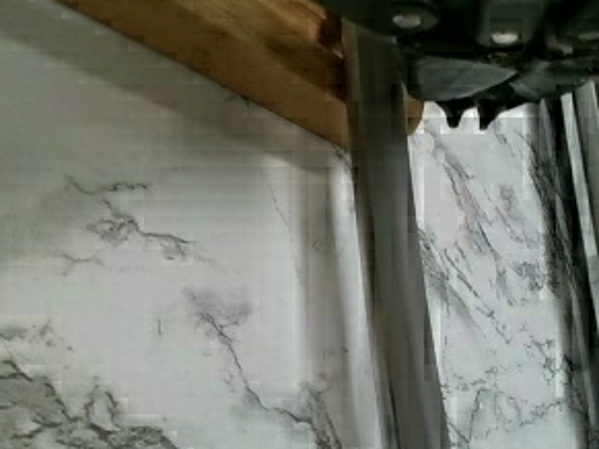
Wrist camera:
> quick q: the spot at pixel (567, 396) under 20 centimeters from the cam? (yes/no)
No.
> What distance separates the spot at pixel (95, 128) from the camera?
Around 15.1 centimeters.
> What is the distance between the camera and the spot at pixel (431, 198)?
Around 24.6 centimeters.
> Estimate the distance from the camera to the spot at pixel (227, 167).
Around 17.5 centimeters.
> I'd like to know which is nearer the camera: the spot at pixel (544, 209) or the spot at pixel (206, 439).
The spot at pixel (206, 439).
> What's the distance from my viewpoint to the spot at pixel (175, 153)?
Around 16.5 centimeters.
